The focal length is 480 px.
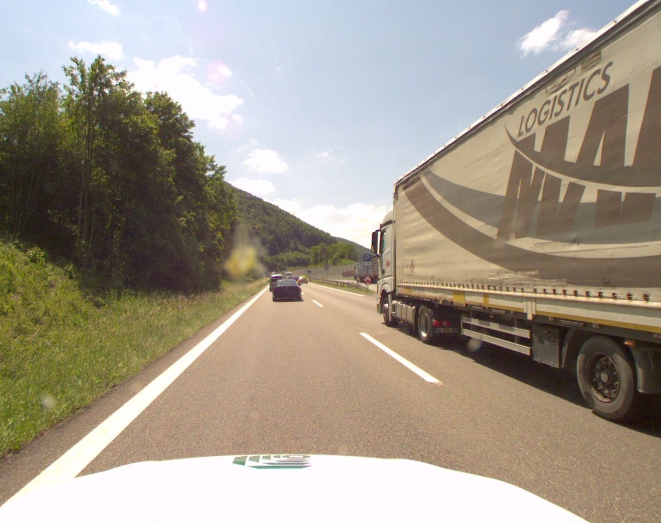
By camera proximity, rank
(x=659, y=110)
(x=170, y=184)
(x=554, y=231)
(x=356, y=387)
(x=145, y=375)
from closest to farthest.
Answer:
(x=659, y=110) < (x=554, y=231) < (x=356, y=387) < (x=145, y=375) < (x=170, y=184)

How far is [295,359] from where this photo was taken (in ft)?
29.5

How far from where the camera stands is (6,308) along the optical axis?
11635 mm

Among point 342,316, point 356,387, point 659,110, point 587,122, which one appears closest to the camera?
point 659,110

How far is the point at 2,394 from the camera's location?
15.9 feet

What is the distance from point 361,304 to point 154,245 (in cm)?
1195

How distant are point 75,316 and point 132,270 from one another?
12.3m

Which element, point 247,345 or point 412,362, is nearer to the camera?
point 412,362

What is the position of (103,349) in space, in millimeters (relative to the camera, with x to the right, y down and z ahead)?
(-4276, 1624, 8355)

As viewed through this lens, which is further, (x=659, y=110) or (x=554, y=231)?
(x=554, y=231)

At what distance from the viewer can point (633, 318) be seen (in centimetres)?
497

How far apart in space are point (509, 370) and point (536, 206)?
2815 millimetres

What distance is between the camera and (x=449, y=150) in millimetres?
9495

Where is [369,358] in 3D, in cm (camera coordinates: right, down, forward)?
(66, 180, 912)

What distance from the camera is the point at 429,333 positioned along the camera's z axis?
36.0ft

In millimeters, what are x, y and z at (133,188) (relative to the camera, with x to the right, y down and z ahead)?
(-10654, -3817, 24406)

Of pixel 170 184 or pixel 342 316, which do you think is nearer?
pixel 342 316

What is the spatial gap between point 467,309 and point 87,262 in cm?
2168

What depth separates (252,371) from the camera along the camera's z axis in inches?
297

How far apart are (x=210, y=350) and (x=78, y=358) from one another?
305cm

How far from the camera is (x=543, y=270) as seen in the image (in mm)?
6409

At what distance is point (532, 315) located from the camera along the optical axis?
6.73m

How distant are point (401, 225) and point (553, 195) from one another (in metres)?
6.69
